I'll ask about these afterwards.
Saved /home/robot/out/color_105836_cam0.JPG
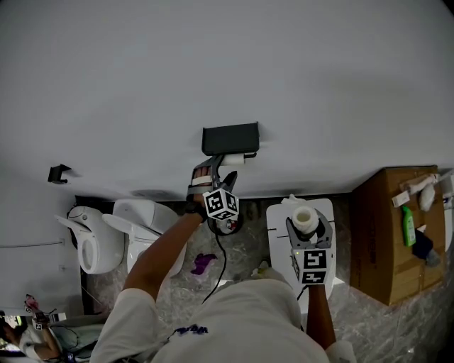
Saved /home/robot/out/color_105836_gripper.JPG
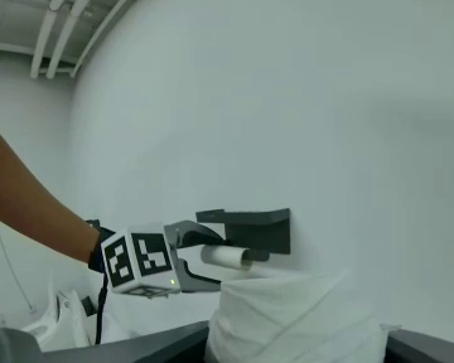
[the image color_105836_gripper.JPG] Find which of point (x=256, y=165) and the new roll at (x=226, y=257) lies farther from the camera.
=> Point (x=256, y=165)
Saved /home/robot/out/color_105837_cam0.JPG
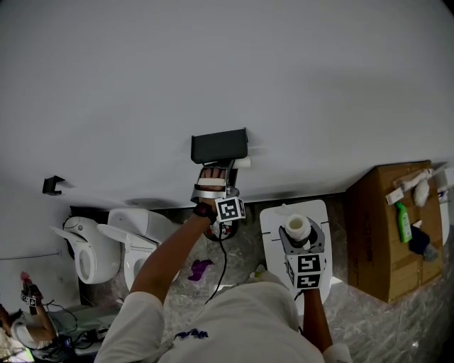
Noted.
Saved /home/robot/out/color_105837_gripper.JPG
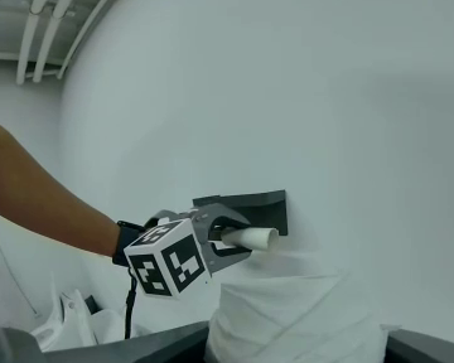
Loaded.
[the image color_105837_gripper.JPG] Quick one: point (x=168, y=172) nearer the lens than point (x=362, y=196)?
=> No
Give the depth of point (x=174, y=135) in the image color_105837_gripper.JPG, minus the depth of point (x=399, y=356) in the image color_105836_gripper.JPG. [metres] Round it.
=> 0.53 m
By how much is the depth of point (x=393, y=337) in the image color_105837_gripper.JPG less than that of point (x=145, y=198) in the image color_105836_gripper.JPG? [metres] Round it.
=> 0.65 m
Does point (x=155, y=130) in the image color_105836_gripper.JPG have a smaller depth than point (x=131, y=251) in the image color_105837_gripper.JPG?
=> No
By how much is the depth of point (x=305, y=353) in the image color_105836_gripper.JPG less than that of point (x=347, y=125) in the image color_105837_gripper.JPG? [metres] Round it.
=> 0.24 m
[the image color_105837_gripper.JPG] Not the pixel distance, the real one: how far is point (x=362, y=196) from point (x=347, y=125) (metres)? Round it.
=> ~0.13 m
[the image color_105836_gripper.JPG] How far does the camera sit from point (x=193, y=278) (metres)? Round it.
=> ~0.30 m
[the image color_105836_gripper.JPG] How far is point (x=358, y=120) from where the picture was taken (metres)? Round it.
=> ~0.28 m
